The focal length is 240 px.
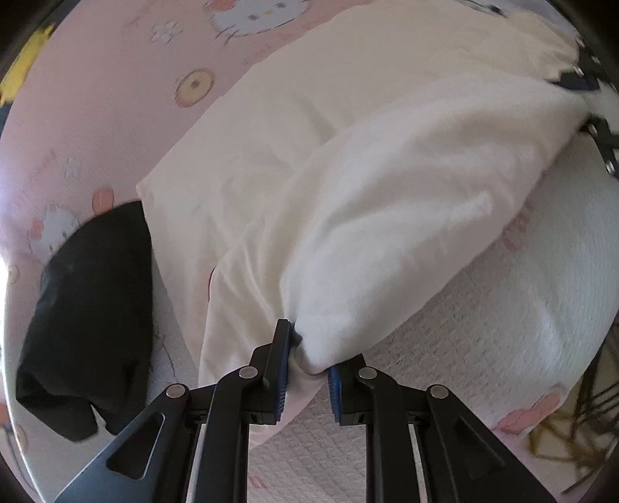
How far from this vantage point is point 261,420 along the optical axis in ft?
0.215

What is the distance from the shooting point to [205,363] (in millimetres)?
141

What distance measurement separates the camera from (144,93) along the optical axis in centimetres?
24.6

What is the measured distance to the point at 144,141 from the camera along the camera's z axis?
252mm

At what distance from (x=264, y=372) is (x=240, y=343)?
6.4 centimetres

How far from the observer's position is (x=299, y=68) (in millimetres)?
174

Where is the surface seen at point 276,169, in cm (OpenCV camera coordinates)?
(-2.3, -6.6, 16.3)

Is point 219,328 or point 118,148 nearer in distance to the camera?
point 219,328

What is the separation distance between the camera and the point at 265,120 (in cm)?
17.5

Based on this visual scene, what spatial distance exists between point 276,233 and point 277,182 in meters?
0.044

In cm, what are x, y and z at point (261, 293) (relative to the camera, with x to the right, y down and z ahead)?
(-2.8, 2.0, 13.9)

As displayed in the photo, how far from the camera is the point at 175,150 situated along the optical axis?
0.226m

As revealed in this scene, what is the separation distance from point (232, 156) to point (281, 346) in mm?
163

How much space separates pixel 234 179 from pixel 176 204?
7.7 cm

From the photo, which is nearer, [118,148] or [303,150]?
[303,150]

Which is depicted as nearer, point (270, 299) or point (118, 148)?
point (270, 299)

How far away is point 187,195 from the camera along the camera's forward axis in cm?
20.0
